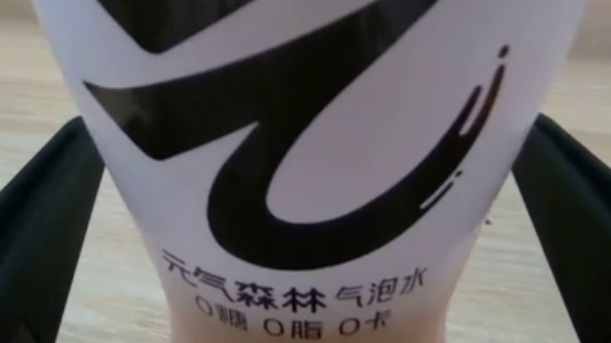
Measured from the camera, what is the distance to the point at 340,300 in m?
0.075

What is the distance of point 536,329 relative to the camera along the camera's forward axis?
183 millimetres

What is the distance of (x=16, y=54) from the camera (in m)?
0.354

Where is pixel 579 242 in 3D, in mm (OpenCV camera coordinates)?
(49, 13, 94)

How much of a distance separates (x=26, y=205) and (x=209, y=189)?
4.4 cm

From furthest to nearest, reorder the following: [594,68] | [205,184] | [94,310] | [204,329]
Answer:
[594,68] > [94,310] > [204,329] > [205,184]

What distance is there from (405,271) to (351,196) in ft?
0.058

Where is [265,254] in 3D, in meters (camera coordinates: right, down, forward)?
(-0.006, 0.011, 0.070)

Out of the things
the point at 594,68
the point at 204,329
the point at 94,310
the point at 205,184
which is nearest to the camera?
the point at 205,184

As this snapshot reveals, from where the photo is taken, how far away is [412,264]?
0.074 m

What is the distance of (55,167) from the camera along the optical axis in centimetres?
9.5

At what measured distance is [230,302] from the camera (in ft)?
0.256

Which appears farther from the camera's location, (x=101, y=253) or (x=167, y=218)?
(x=101, y=253)

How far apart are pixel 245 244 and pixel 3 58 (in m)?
0.366

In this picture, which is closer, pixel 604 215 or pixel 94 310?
pixel 604 215

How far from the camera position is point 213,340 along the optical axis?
0.087 m

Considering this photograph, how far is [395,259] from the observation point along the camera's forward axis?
0.072 m

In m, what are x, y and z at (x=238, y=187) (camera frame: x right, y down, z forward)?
(-0.008, 0.002, 0.062)

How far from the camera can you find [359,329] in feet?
0.259

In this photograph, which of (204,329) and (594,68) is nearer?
(204,329)

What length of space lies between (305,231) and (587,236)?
5.5cm
